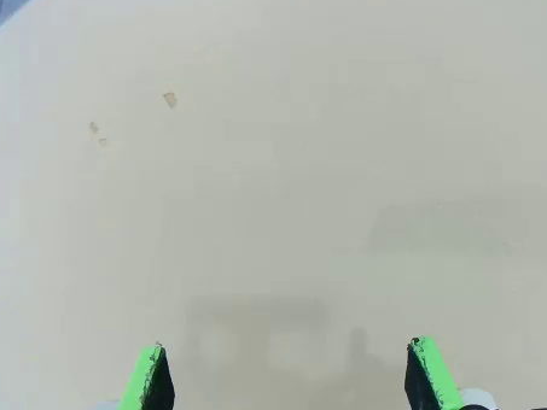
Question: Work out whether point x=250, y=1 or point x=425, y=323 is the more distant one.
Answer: Point x=250, y=1.

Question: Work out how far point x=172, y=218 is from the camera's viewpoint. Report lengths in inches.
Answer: Approx. 10.4 inches.

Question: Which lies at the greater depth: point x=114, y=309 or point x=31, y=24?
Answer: Point x=31, y=24.

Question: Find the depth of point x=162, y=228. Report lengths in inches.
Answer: Approx. 10.4 inches.

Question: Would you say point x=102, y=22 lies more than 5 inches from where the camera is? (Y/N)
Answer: Y.

